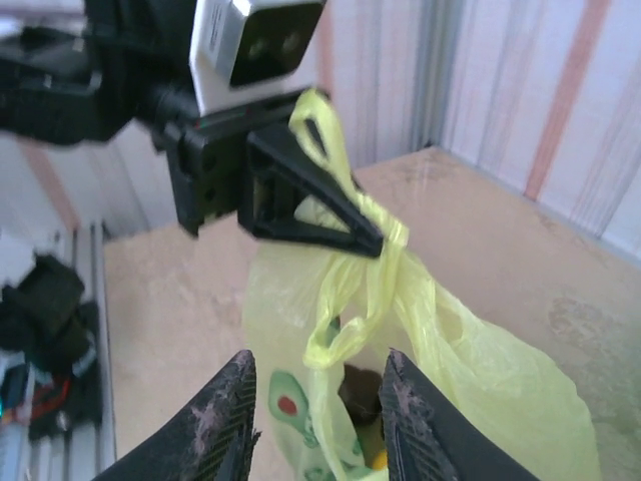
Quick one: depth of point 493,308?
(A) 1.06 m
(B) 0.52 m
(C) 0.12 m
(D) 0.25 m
(B)

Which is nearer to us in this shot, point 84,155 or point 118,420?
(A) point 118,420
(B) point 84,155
(A)

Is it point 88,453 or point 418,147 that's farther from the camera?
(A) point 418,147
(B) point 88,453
(A)

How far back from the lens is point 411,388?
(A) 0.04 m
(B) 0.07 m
(B)

